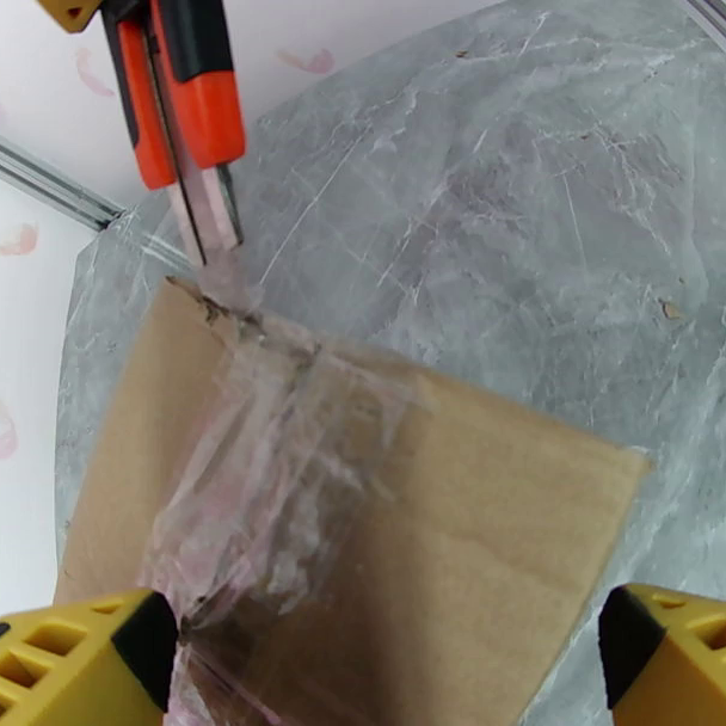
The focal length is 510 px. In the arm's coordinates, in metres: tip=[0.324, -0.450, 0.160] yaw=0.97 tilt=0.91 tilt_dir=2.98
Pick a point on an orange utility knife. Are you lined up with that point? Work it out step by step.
Orange utility knife: pixel (171, 56)
Where the gripper would land if lowered vertically: (545, 565)
Gap right in the image ≈ -0.019 m
Gap up in the image ≈ 0.104 m
Image right, in the arm's axes = (cos(yaw), sin(yaw)) = (cos(0.97), sin(0.97)) = (0.565, 0.825)
Image up, in the arm's axes = (-sin(yaw), cos(yaw)) = (-0.825, 0.565)
Move = gap right × image right + gap up × image up = -0.019 × (0.565, 0.825) + 0.104 × (-0.825, 0.565) = (-0.097, 0.043) m
New position = tip + move = (0.324, -0.450) + (-0.097, 0.043) = (0.227, -0.407) m
Distance to move = √((-0.097)² + 0.043²) = 0.106 m
Lined up (within 0.02 m)? 0.106 ≥ 0.02, so no
